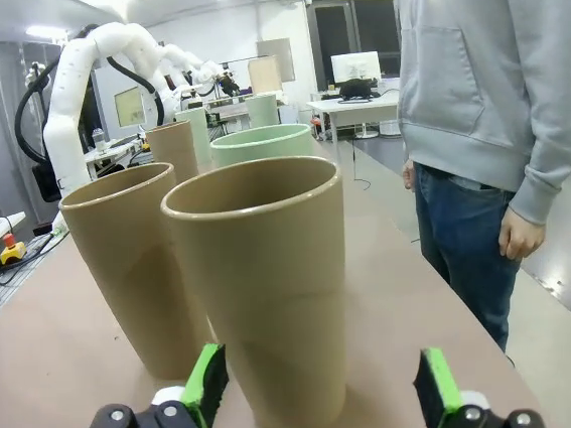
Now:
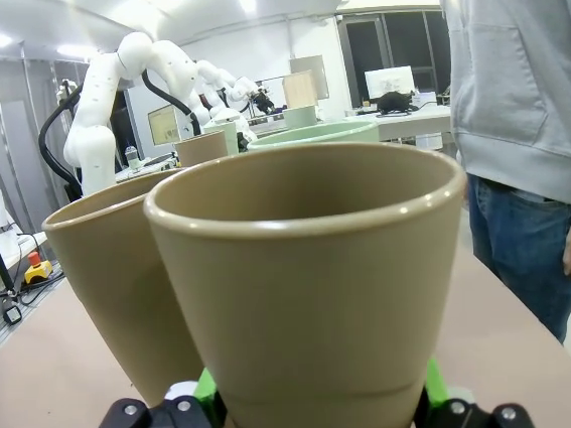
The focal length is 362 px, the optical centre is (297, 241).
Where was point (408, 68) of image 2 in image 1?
[374, 54]
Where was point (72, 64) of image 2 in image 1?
[40, 46]
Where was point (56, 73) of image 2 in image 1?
[24, 54]
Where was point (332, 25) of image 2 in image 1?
[301, 9]
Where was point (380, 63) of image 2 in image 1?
[347, 48]
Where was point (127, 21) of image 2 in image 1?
[97, 3]
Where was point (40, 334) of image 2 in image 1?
[26, 305]
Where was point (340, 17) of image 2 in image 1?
[310, 1]
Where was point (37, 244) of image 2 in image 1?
[11, 226]
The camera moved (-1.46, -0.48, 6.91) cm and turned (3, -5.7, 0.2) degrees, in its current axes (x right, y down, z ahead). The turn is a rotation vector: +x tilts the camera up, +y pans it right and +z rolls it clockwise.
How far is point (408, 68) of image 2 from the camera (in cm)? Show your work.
In image 1: (374, 54)
Lens distortion: too large to triangulate
Depth by eye: about 459.8 cm
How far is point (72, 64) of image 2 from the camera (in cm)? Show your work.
In image 1: (40, 46)
Lens distortion: too large to triangulate
Depth by eye: about 399.2 cm
